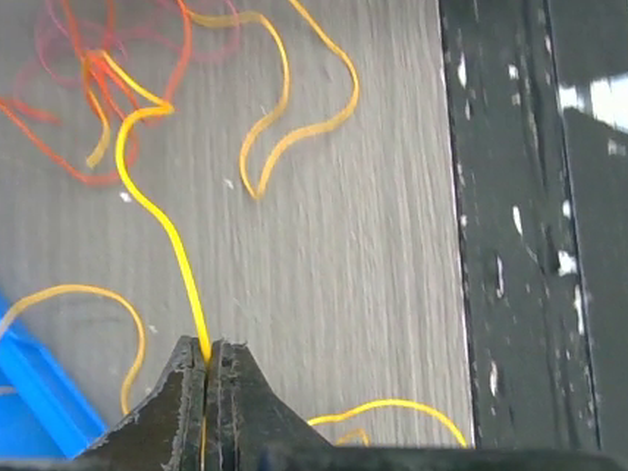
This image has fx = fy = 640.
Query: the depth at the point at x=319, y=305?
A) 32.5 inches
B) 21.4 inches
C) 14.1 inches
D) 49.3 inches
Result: C)
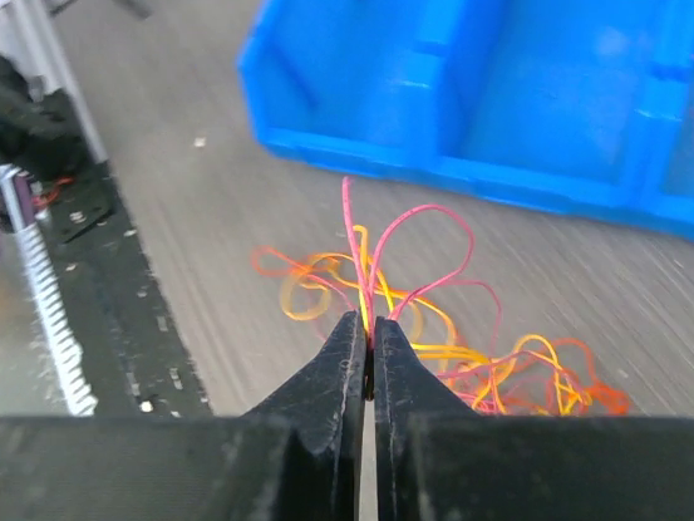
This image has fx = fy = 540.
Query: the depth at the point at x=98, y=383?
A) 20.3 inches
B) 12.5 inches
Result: A)
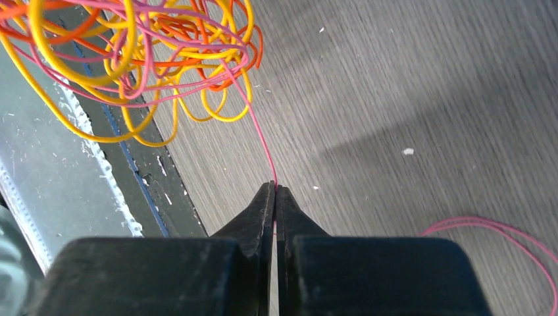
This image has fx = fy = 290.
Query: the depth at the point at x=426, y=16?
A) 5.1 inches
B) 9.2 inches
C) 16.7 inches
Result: A)
